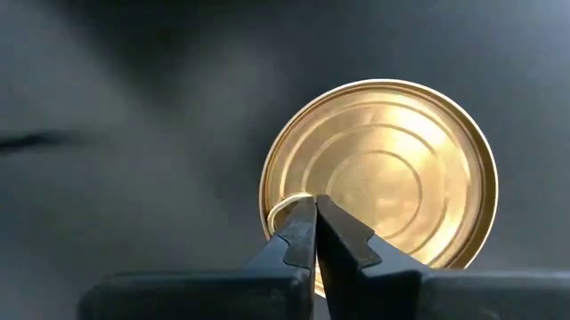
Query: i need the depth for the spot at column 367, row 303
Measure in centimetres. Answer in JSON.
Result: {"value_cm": 5.4}
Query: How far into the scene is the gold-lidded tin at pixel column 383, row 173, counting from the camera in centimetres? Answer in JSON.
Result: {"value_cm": 12.1}
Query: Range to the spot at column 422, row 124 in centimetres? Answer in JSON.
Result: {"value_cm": 11.9}
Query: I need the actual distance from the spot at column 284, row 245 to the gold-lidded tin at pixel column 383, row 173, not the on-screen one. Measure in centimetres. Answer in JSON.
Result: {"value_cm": 6.8}
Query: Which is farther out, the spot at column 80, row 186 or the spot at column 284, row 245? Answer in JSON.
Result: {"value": "spot at column 80, row 186"}
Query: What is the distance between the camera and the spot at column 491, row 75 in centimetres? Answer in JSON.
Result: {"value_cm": 11.5}
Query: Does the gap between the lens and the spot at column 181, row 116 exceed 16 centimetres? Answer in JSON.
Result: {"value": false}
